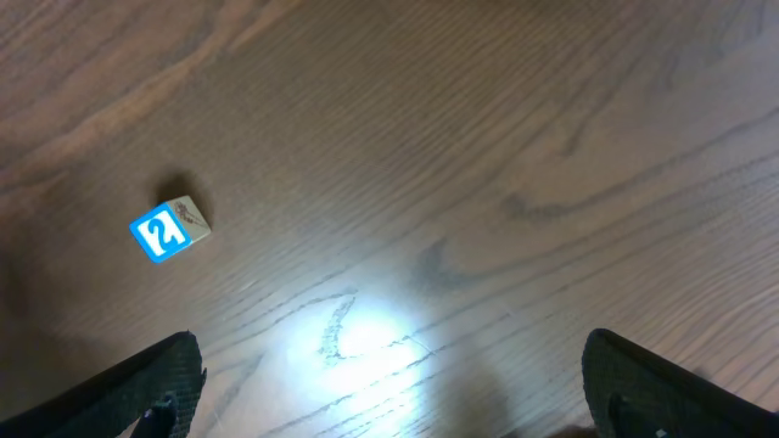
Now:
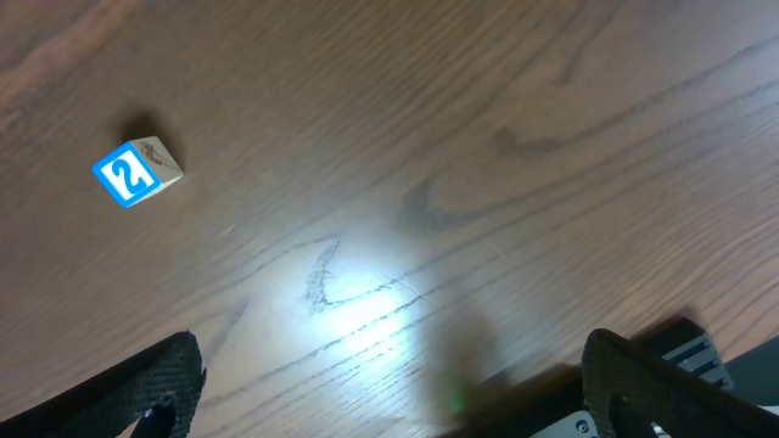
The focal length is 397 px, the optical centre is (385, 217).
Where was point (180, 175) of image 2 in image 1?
[208, 232]
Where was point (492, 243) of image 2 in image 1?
[502, 303]
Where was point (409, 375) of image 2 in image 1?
[419, 433]
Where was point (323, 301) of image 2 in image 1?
[336, 355]
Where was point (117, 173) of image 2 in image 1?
[152, 231]
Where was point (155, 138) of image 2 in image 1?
[187, 197]
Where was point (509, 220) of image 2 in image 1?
[518, 281]
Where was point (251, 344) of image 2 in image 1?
[264, 397]
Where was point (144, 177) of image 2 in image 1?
[176, 235]
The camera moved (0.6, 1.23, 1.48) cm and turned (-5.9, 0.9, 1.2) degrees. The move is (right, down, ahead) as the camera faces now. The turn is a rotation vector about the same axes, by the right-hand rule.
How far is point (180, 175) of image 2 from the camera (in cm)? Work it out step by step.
Match in image 1: (208, 232)
Lens distortion: small
Corrected for the turn = (208, 232) rotated by (5.9, -0.9, -1.2) degrees = (200, 195)
Disparity in x = 200 - 180 = 20 px
Pixels from centre = 200 - 385 = -185 px
Depth = (focal length * move right - pixels from centre * move ahead) / disparity = (397 * 0.6 - (-185) * 1.48) / 20 = (238.2 - (-273.8)) / 20 = 512 / 20 = 25.6 cm
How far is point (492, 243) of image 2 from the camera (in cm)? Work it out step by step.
Match in image 1: (502, 303)
Lens distortion: small
Corrected for the turn = (502, 303) rotated by (5.9, -0.9, -1.2) degrees = (495, 258)
Disparity in y = 258 - 243 = 15 px
Pixels from centre = 258 - 217 = 41 px
Depth = (focal length * move down - pixels from centre * move ahead) / disparity = (397 * 1.23 - 41 * 1.48) / 15 = (488.31 - 60.68) / 15 = 427.63 / 15 = 28.5 cm
